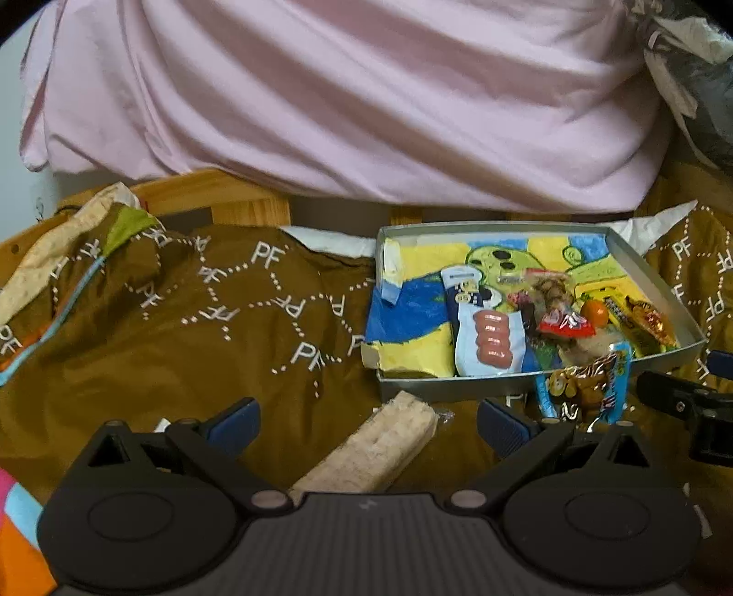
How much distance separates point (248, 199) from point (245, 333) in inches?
9.48

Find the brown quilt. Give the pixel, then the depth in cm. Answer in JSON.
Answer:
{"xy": [183, 349], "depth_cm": 24.5}

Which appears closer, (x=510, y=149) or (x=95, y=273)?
(x=95, y=273)

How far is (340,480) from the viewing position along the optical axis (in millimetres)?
176

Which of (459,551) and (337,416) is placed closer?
(459,551)

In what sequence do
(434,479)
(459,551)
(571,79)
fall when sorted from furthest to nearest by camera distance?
(571,79) → (434,479) → (459,551)

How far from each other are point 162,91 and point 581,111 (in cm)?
66.3

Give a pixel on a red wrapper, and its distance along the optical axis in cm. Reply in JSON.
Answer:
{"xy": [564, 323], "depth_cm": 28.0}

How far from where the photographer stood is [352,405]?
275 millimetres

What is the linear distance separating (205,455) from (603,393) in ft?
0.879

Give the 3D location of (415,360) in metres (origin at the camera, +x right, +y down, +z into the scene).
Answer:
(0.040, 0.037, 0.294)

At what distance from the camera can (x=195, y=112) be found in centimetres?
37.5

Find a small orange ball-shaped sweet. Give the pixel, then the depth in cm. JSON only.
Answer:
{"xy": [594, 313], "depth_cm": 28.5}

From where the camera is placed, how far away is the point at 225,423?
106 mm

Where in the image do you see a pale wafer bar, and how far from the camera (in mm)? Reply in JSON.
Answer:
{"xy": [367, 452], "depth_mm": 198}

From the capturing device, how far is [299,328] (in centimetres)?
32.1

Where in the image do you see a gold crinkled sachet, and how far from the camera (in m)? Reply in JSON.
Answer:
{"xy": [648, 321], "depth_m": 0.259}

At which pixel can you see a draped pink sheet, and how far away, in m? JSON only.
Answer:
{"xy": [367, 101], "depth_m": 0.349}

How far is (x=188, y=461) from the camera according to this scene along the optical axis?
0.073 metres

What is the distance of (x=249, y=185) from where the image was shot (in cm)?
42.5

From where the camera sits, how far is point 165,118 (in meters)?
0.378

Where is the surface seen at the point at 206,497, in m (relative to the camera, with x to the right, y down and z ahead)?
(-0.033, 0.036, 0.056)

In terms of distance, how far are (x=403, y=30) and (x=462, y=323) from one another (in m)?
0.389
